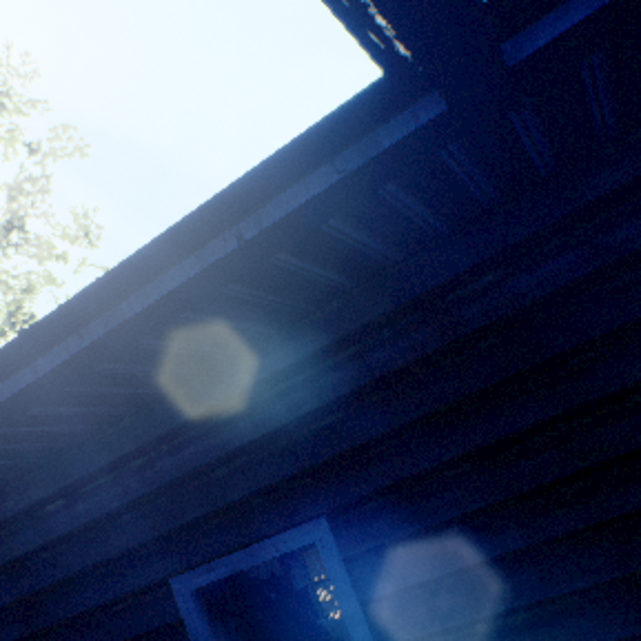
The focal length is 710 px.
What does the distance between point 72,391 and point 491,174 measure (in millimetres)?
2003

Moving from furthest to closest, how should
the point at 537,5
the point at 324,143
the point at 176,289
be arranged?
the point at 176,289 > the point at 324,143 > the point at 537,5

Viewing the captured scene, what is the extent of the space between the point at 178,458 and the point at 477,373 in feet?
5.45

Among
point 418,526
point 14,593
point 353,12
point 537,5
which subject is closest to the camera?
point 353,12

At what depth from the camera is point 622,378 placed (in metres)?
2.86

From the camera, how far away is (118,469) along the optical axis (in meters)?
3.92

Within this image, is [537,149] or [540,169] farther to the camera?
[540,169]

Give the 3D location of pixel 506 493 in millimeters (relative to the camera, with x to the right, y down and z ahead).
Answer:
(800, 757, 2979)

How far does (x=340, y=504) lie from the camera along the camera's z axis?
10.8ft

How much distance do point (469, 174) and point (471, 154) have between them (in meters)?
0.15

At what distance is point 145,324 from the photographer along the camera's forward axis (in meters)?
2.51

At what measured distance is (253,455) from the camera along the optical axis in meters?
3.55

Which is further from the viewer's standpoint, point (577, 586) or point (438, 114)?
point (577, 586)

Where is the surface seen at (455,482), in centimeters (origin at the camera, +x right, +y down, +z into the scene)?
(60, 73, 308)

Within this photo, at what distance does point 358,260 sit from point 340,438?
2.74 ft

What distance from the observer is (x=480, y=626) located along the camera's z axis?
294cm

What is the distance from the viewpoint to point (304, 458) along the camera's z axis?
3.42 m

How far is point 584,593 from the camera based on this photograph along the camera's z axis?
2.79 m

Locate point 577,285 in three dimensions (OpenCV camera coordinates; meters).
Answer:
(1.04, -0.11, 2.98)

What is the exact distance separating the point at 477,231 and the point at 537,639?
5.79 feet

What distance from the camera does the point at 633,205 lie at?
294 centimetres

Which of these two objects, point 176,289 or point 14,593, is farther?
point 14,593

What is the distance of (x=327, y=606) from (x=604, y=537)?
23.3 metres
